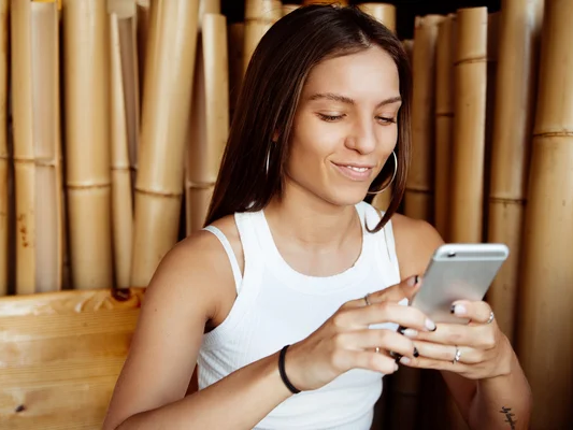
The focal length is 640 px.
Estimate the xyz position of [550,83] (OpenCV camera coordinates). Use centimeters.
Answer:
(44, -22, 105)

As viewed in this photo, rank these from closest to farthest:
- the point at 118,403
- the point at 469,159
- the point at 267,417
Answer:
the point at 118,403 < the point at 267,417 < the point at 469,159

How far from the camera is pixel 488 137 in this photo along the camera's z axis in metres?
1.26

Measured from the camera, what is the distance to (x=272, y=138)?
980 millimetres

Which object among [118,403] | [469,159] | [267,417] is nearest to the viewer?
[118,403]

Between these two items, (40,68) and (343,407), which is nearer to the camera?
(343,407)

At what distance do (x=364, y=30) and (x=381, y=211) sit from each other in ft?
1.30

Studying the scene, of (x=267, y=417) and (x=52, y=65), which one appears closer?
(x=267, y=417)

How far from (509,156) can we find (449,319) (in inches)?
22.2

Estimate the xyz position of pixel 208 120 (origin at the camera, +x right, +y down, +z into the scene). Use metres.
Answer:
(-0.16, -0.20, 1.33)

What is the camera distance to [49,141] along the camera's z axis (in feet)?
4.32

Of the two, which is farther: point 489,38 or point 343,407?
point 489,38

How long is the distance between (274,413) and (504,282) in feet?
1.67

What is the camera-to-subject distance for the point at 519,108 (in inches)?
45.2

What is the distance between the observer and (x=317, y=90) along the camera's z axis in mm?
930

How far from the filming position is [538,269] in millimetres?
1100

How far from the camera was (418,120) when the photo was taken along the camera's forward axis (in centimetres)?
134

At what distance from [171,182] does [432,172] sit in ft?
1.82

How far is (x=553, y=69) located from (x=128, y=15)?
0.86 meters

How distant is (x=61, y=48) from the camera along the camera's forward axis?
4.36 ft

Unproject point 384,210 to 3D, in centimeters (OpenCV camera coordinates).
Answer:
(21, -1, 139)

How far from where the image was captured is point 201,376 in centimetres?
110

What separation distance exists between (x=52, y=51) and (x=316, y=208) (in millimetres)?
657
